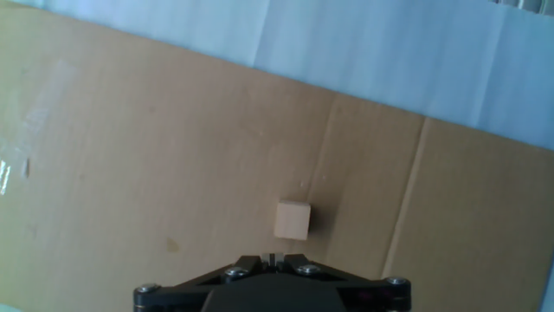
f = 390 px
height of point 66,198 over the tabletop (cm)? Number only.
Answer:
0.0
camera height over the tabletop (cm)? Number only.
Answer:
37.5
